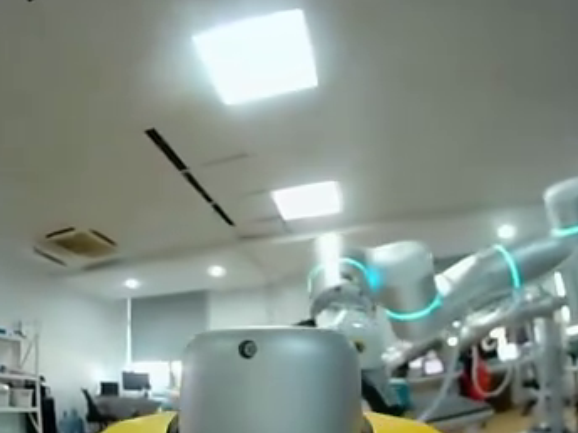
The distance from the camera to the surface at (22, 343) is 141 in.
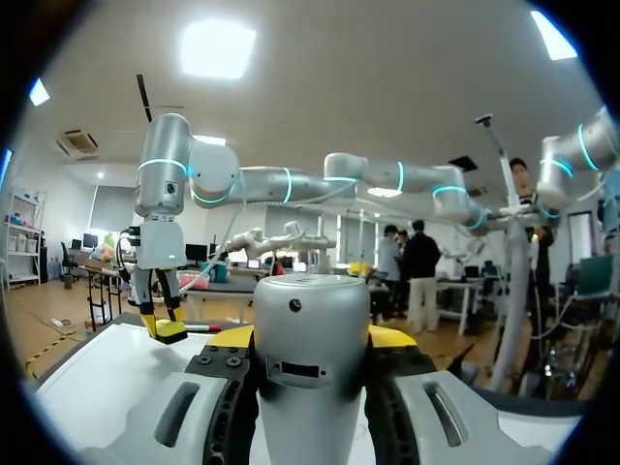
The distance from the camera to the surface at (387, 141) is 99 in.
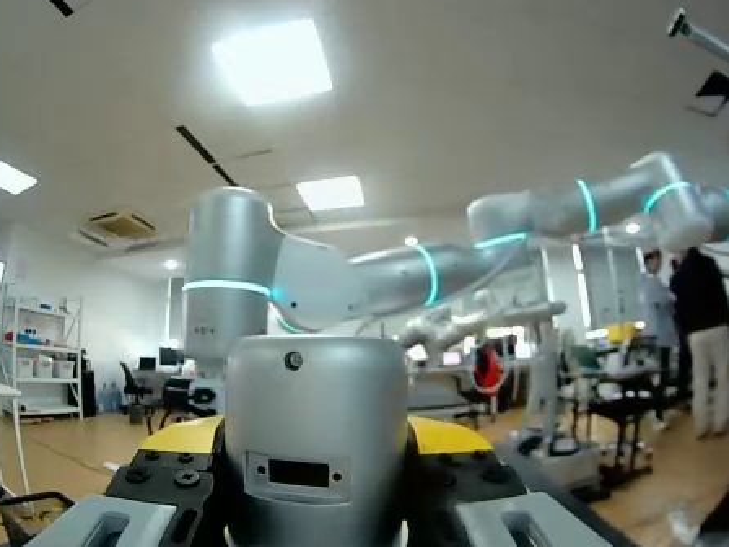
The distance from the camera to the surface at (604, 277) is 162 in.
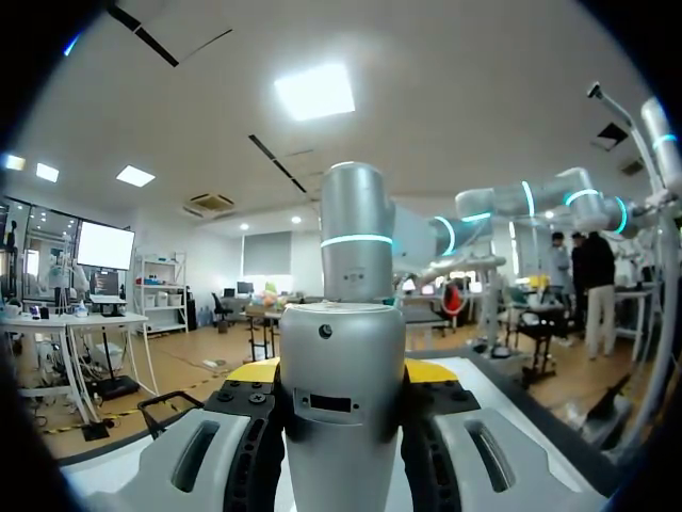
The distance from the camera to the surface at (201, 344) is 122 in.
